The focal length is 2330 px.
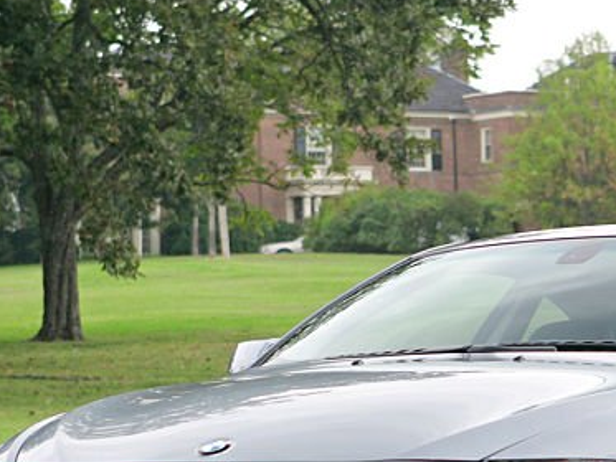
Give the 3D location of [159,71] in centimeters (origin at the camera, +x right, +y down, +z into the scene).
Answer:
(-200, -215, 3181)

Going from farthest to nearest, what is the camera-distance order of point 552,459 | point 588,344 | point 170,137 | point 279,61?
point 279,61, point 170,137, point 588,344, point 552,459

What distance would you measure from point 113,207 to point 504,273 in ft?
85.4

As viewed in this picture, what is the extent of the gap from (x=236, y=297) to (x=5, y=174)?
23.6 m

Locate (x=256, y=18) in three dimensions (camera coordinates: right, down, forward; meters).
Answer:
(-0.89, -3.72, 41.21)

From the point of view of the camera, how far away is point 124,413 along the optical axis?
682 cm

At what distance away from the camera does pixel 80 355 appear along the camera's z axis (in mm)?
46975

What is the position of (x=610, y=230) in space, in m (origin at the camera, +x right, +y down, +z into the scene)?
(1.03, 0.00, 7.94)

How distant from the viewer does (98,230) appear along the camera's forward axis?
34.4 m

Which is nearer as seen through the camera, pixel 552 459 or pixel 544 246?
pixel 552 459

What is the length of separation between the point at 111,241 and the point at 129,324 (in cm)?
2674

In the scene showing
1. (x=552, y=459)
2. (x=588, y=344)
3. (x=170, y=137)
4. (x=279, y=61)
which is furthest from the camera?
(x=279, y=61)

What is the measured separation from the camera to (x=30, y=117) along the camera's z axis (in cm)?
3434

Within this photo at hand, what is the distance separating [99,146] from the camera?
3455 centimetres

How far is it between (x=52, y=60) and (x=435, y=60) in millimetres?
9830

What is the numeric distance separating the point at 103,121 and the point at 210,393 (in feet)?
81.4

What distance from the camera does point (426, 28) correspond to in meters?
33.9

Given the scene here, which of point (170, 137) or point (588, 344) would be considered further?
point (170, 137)

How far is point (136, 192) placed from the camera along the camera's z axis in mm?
32145

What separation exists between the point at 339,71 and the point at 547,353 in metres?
27.5

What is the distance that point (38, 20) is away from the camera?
32.5m

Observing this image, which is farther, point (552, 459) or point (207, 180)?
point (207, 180)

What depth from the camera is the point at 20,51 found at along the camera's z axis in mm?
32400
